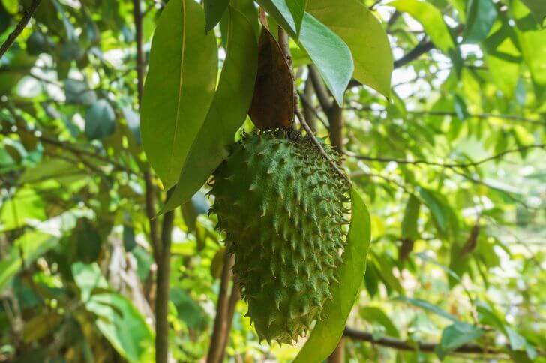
**Question:** Longest visible extent of the green spiky fruit located at (282, 228), in millimeters?
**Answer:** 164

**Question:** How wide must the gripper open to fit around the green spiky fruit located at (282, 228), in millimeters?
**Answer:** 96

**Question:** how long is the thing, the large green leaf located at (221, 111)
Answer in millimeters.
**Answer:** 154

**Question:** For the log: distance between the large green leaf located at (221, 111) and the green spiky fruit located at (282, 228), in millimeters?
**Answer:** 102

